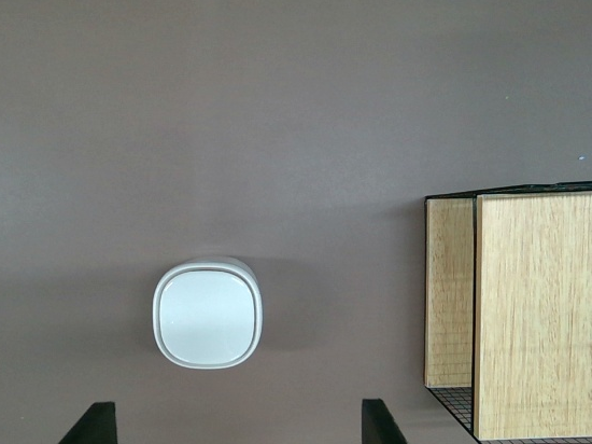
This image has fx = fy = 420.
If you read the photo like a line of English text, does the crate at (523,308) come after or before the middle? Answer in JSON. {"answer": "after"}
Turned upside down, would this picture show the trash can at (207,314) on the gripper's left? Answer in JSON. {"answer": "no"}
Turn this photo upside down. Is the gripper then to the right or left of the trash can at (207,314)? Answer in JSON. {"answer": "left"}
Would you need to add to the crate at (523,308)'s x-coordinate to reach the centre's x? Answer in JSON. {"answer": "no"}
